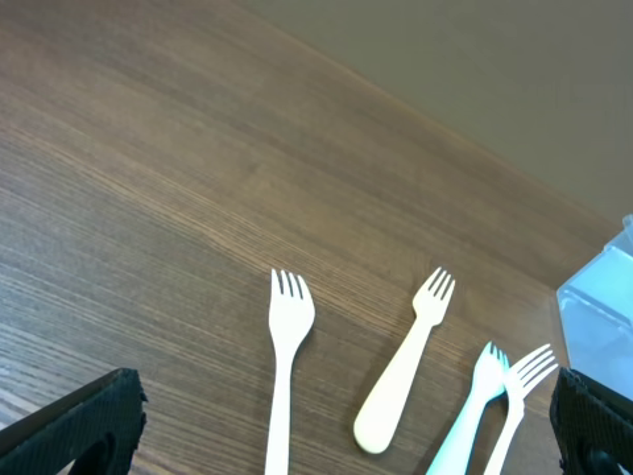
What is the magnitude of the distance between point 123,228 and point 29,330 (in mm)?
77

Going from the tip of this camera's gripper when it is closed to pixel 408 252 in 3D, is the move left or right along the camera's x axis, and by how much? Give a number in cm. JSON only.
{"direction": "right", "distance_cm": 7.1}

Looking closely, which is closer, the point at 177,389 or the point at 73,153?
the point at 177,389

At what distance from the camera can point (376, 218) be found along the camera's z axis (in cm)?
37.0

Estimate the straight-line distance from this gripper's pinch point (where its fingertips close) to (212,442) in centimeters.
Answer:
13.6

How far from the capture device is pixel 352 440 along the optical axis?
229 millimetres

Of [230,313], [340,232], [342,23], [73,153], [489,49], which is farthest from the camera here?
[342,23]

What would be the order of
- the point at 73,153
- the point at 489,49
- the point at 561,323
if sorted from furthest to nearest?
the point at 489,49
the point at 561,323
the point at 73,153

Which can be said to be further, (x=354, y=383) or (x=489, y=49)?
(x=489, y=49)

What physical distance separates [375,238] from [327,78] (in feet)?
0.838

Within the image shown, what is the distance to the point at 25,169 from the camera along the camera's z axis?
264 mm

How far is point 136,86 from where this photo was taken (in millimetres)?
360

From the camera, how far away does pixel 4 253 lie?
22.6 cm

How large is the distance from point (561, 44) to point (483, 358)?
383 millimetres

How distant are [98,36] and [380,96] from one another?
1.033 feet

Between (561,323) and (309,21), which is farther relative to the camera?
(309,21)

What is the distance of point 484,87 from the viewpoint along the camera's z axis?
1.713ft

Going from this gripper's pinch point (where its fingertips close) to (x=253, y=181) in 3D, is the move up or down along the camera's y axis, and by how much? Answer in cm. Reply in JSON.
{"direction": "up", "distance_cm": 7.8}

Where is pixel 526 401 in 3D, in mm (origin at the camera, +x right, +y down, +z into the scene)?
(152, 119, 297)

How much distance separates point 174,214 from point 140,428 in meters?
0.202

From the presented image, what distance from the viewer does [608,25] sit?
0.437 metres

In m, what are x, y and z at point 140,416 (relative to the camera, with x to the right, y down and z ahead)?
(-0.039, 0.040, 0.099)

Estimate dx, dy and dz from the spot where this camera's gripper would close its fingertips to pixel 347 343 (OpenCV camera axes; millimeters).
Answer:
(14, 33, 176)

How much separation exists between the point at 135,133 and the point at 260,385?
20.6cm

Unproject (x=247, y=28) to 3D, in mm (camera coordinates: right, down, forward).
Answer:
(-82, -251, 519)

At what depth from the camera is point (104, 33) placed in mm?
391

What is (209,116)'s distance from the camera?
371 mm
